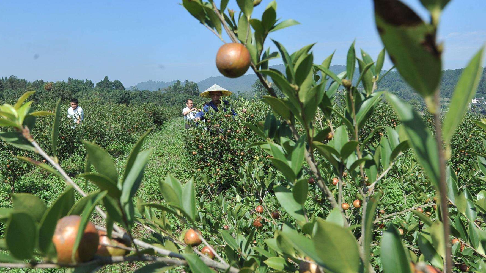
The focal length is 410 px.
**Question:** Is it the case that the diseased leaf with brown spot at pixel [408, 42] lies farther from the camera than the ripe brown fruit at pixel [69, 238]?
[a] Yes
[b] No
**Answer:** [b]

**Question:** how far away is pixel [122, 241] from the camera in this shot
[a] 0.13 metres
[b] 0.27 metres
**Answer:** [b]

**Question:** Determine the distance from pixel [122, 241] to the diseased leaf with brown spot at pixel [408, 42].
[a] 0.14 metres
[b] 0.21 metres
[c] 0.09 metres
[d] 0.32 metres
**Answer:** [b]

